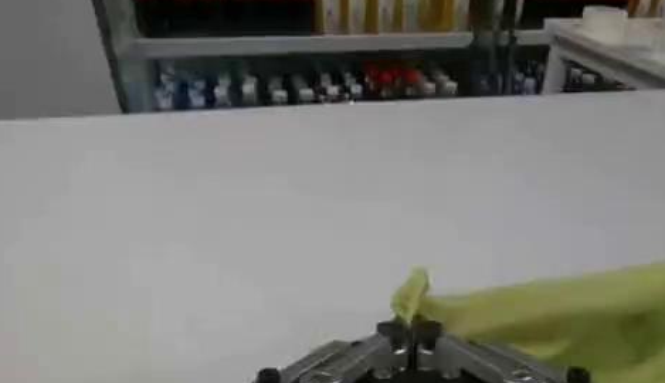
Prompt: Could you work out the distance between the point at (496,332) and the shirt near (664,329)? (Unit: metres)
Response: Somewhere around 0.100 m.

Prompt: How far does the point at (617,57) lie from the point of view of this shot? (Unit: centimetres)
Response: Approximately 89.8 cm.

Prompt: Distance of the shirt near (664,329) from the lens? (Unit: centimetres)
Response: 24.5 cm or so.

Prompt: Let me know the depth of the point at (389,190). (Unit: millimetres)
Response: I'd say 407 mm.

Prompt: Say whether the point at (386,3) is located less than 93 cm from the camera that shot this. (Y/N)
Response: N.

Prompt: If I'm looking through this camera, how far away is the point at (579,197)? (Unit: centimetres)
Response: Maybe 39.3 cm.

